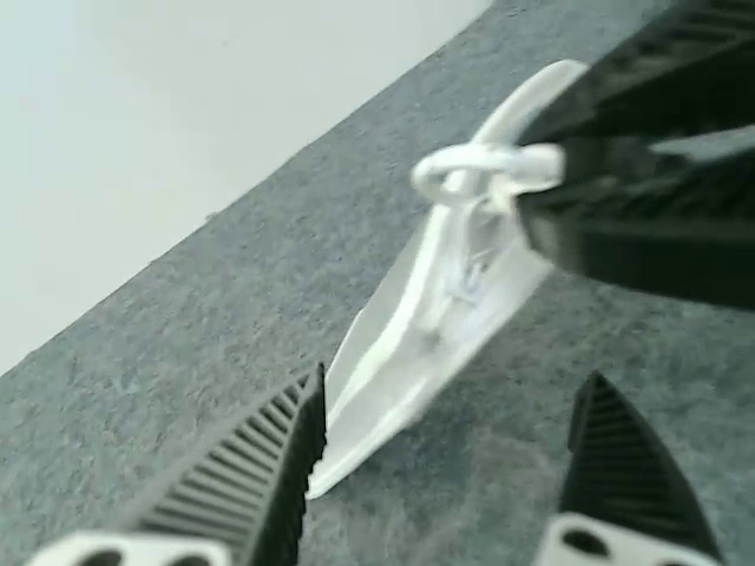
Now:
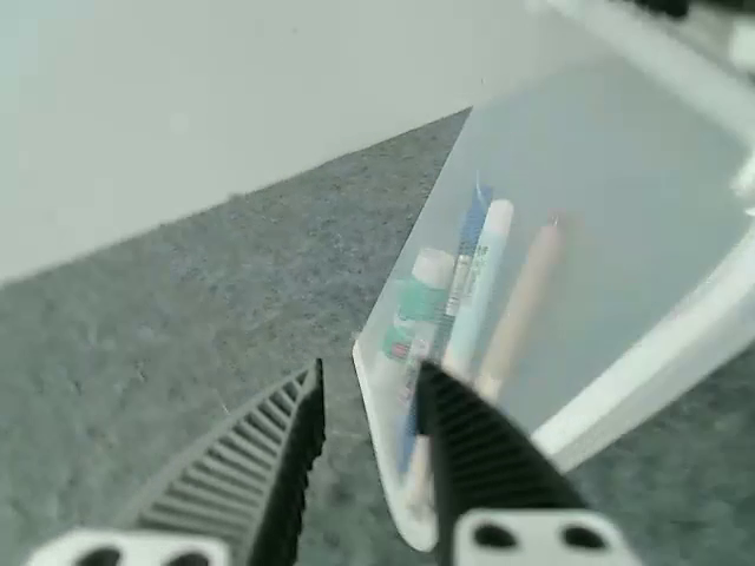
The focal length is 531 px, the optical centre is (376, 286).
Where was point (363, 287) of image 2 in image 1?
[346, 272]
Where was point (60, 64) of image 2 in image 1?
[14, 143]
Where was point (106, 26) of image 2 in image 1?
[44, 96]
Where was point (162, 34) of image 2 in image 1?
[98, 87]
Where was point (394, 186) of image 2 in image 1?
[357, 166]
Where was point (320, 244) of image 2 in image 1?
[299, 242]
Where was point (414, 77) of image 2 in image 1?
[351, 52]
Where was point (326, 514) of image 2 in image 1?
[354, 487]
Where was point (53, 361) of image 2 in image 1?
[88, 413]
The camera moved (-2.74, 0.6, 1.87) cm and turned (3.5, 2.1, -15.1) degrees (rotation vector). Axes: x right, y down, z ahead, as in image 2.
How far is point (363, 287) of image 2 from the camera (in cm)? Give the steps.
Same point in image 1: (346, 272)
Lens distortion: small
Without the rotation = (346, 272) rotated by (-3.5, -2.1, 15.1) degrees = (327, 294)
Disparity in x = 327 − 363 = -36 px
Pixels from centre = 327 − 376 = -49 px
Depth = (focal length × move right − pixels from centre × move ahead) ÷ disparity = (531 × (-2.74) − (-49) × 1.87) ÷ (-36) = (-1454.94 − (-91.63)) ÷ (-36) = -1363.31 ÷ (-36) = 37.9 cm
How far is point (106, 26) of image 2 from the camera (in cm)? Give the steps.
Same point in image 1: (44, 96)
Lens distortion: small
Without the rotation = (44, 96) rotated by (-3.5, -2.1, 15.1) degrees = (82, 46)
Disparity in x = 82 − 106 = -24 px
Pixels from centre = 82 − 376 = -294 px
Depth = (focal length × move right − pixels from centre × move ahead) ÷ disparity = (531 × (-2.74) − (-294) × 1.87) ÷ (-24) = (-1454.94 − (-549.78)) ÷ (-24) = -905.16 ÷ (-24) = 37.7 cm
